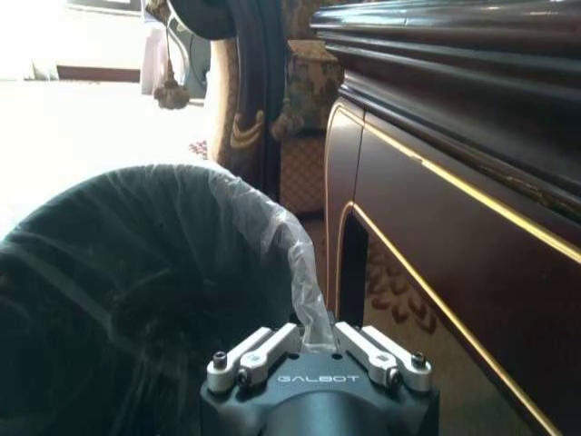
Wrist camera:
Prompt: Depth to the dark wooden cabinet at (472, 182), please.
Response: I'd say 26.3 centimetres.

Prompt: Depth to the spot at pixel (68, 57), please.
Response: I'd say 270.6 centimetres.

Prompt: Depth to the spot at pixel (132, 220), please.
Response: I'd say 23.0 centimetres.

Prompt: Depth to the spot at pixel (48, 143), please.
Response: I'd say 146.9 centimetres.

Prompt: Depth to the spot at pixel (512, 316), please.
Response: I'd say 23.3 centimetres.

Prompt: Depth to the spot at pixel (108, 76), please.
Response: I'd say 282.3 centimetres.

